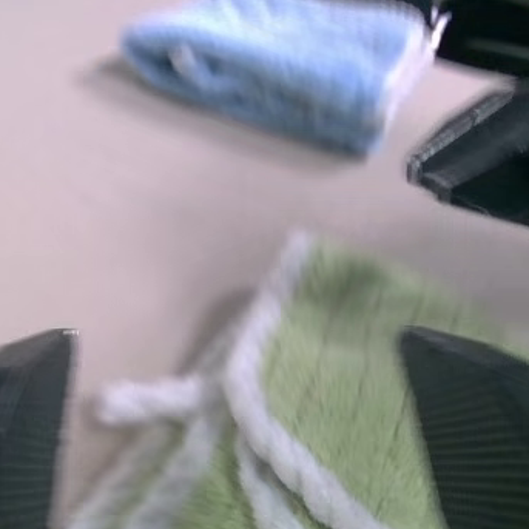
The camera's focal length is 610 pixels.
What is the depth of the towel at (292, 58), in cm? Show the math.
Actual size ≈ 16.5 cm
Opposite edges: (136, 24), (413, 85)
Apparent size = √((413 - 136)² + (85 - 24)²) = 284 px
Depth = focal length × actual size / apparent size = 610 × 16.5 / 284 = 35.4 cm
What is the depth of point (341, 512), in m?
0.154
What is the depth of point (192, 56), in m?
0.347
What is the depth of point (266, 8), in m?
0.390
